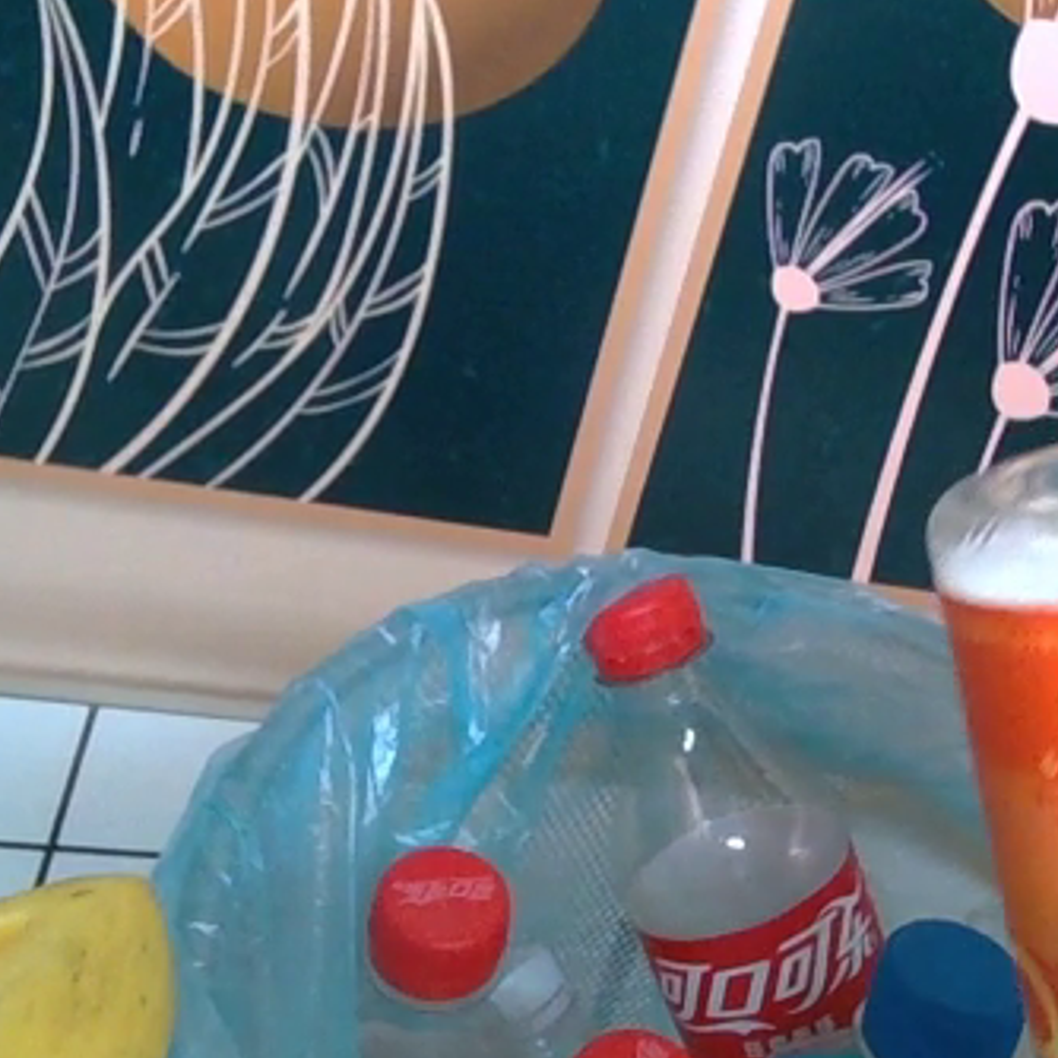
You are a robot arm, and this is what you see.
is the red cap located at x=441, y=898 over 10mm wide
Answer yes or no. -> yes
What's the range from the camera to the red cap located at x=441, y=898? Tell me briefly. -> Its depth is about 269mm.
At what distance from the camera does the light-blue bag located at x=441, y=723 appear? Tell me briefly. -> About 304mm.
